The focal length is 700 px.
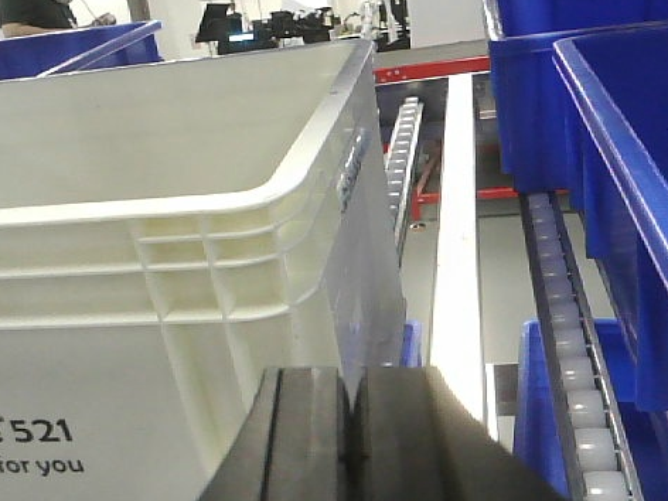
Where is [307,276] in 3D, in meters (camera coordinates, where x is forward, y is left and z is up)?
(0.297, 0.011, -0.011)

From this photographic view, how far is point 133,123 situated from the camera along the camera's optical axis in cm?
56.7

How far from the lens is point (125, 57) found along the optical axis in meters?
1.12

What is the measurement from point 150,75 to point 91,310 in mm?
298

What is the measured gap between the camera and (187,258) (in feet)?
0.91

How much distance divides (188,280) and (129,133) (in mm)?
327

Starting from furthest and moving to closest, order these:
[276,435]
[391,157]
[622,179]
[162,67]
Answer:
1. [391,157]
2. [162,67]
3. [622,179]
4. [276,435]

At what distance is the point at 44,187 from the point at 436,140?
0.69 meters

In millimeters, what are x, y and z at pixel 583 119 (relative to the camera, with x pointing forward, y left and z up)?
(516, -185, 97)

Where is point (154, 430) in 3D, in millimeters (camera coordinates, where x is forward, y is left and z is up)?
(323, 81, -82)

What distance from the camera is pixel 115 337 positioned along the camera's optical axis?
11.77 inches

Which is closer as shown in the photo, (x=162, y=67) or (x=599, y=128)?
(x=599, y=128)

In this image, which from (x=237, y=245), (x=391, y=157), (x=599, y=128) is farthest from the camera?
(x=391, y=157)

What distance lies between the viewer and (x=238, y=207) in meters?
0.26

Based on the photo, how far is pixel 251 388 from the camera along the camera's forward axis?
305mm

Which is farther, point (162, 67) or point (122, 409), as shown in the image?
point (162, 67)

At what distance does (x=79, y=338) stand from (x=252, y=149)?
11.14 inches

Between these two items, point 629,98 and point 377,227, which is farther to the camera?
point 629,98

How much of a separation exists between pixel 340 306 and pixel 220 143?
0.27 meters

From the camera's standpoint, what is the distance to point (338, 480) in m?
0.09

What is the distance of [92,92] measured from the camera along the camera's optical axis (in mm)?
562

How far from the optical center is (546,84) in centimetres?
69.9

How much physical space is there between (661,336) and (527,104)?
0.38 meters
